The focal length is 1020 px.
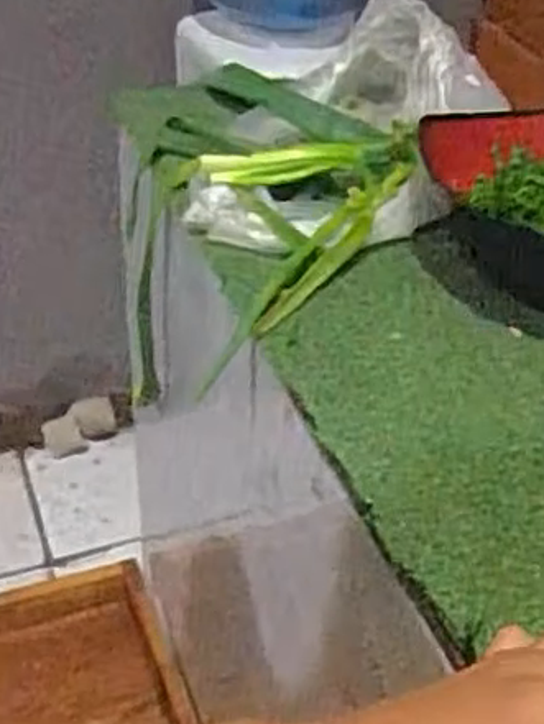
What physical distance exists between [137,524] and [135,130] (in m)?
1.188

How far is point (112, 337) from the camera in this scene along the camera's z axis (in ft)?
6.177

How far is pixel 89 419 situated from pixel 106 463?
102 mm

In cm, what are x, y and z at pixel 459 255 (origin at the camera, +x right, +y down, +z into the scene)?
(11.7, -6.7, 62.2)

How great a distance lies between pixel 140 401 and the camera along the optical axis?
2.762 feet

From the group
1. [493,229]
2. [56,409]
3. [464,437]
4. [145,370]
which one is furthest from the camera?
[56,409]

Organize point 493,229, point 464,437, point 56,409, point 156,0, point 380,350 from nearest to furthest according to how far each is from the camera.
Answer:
1. point 464,437
2. point 380,350
3. point 493,229
4. point 156,0
5. point 56,409

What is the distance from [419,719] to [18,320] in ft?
5.413

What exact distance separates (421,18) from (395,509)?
1.512ft

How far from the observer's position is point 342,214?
0.627 m

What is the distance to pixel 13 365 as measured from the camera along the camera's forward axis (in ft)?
6.341

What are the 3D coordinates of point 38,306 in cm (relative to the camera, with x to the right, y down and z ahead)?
(-41.8, -10.2, 185.9)

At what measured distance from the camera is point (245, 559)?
1.091 metres

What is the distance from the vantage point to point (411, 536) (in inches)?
17.38

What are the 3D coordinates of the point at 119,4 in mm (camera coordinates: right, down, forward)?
(-234, -551, 1555)

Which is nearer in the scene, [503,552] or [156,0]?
[503,552]

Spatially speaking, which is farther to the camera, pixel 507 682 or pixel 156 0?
pixel 156 0

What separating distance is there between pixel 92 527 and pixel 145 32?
0.846 meters

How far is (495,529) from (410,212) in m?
0.274

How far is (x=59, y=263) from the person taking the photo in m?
1.795

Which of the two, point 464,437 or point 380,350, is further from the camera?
point 380,350

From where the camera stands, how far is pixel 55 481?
74.40 inches

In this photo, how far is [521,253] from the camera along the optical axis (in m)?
0.607
